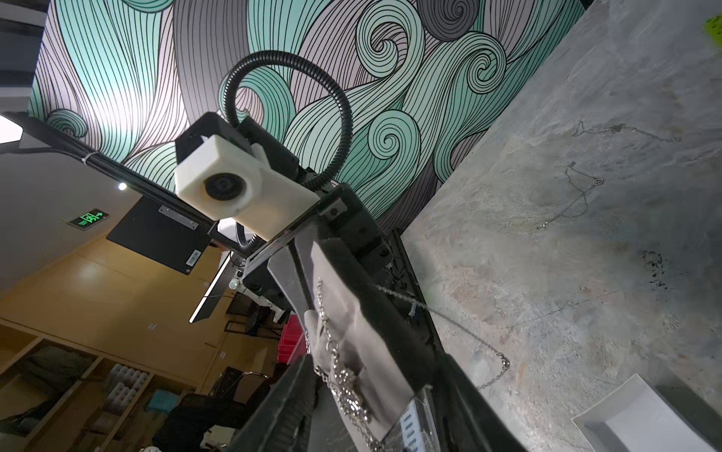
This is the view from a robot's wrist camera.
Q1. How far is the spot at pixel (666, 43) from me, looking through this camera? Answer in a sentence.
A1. The spot at pixel (666, 43) lies at roughly 39 cm from the camera.

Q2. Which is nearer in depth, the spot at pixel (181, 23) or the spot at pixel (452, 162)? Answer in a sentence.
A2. In the comparison between the spot at pixel (181, 23) and the spot at pixel (452, 162), the closer to the camera is the spot at pixel (181, 23).

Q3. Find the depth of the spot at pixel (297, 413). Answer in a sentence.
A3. The spot at pixel (297, 413) appears at a camera distance of 7 cm.

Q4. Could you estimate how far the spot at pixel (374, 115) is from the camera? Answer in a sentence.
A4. The estimated depth of the spot at pixel (374, 115) from the camera is 69 cm.

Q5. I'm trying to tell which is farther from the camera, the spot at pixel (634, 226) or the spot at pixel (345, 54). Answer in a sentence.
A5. Of the spot at pixel (634, 226) and the spot at pixel (345, 54), the one sitting further away is the spot at pixel (345, 54).

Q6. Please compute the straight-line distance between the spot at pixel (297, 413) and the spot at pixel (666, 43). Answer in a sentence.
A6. The spot at pixel (297, 413) and the spot at pixel (666, 43) sit about 65 cm from each other.

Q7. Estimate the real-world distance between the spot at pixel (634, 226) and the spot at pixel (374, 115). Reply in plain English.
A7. Straight-line distance, the spot at pixel (634, 226) to the spot at pixel (374, 115): 57 cm.

